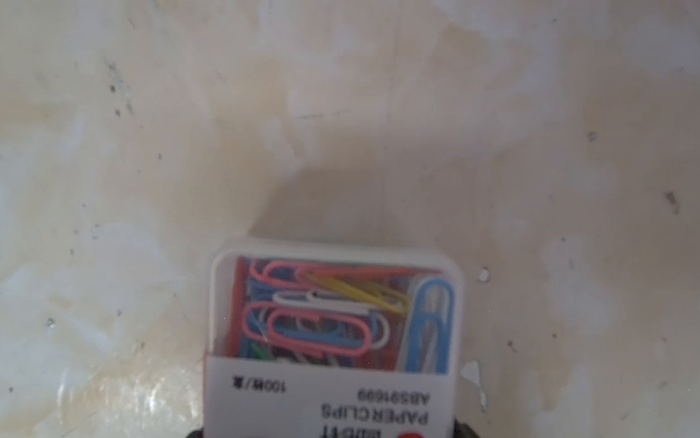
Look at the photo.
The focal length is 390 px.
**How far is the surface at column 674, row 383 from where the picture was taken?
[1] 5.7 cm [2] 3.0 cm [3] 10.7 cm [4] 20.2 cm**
[3]

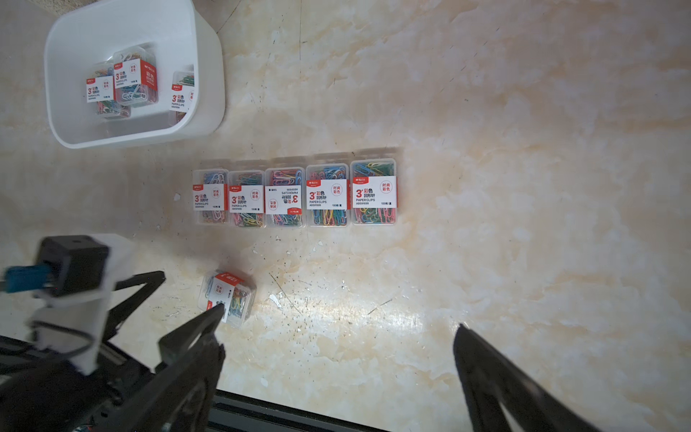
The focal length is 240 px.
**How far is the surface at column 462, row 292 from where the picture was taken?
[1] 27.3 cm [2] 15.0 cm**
[1]

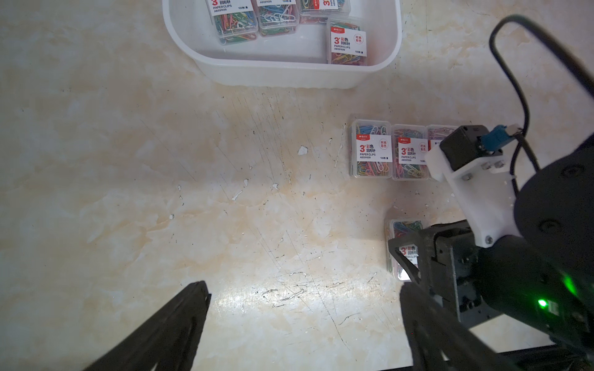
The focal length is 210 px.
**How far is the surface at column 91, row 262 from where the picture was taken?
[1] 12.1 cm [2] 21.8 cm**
[2]

